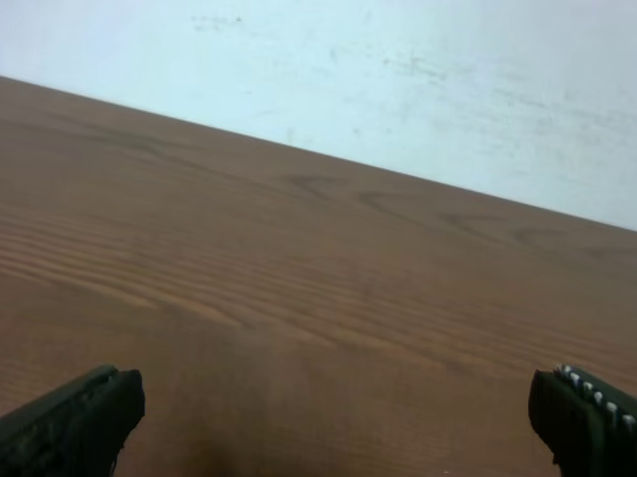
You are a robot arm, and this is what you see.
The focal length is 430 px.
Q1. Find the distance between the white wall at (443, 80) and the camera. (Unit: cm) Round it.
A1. 55cm

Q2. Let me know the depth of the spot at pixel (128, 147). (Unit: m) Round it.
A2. 0.51m

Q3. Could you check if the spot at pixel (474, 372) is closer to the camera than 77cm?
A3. Yes

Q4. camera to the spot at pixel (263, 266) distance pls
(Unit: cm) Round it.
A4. 39cm

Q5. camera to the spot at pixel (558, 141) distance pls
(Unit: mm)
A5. 571mm

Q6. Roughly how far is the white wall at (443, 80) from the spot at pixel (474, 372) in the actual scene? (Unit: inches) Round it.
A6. 15in

